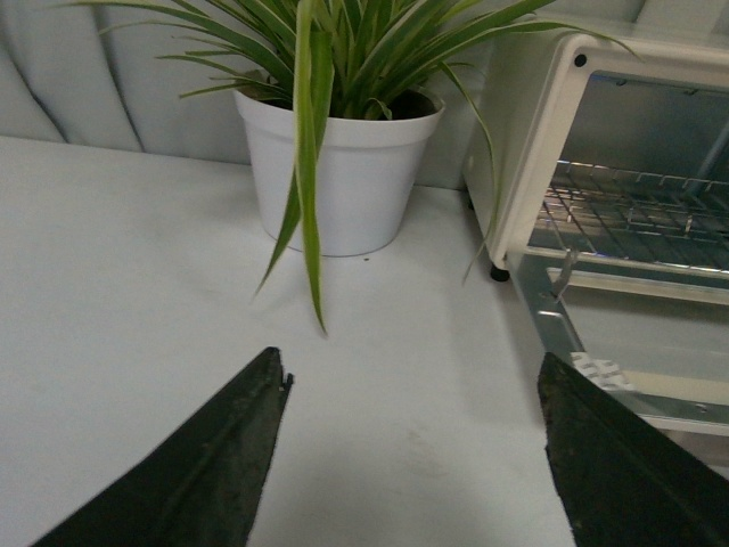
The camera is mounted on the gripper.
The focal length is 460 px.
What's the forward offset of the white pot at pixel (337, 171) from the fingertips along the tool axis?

Approx. 26.5 centimeters.

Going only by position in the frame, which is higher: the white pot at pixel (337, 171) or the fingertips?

The white pot at pixel (337, 171).

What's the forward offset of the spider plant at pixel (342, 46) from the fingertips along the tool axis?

Approx. 30.8 centimeters.

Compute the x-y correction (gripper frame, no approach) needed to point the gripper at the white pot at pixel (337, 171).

3.0 centimeters left, 3.6 centimeters down.

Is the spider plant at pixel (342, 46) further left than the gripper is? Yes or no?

Yes.

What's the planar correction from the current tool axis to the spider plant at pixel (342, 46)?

2.6 centimeters left, 4.9 centimeters up.

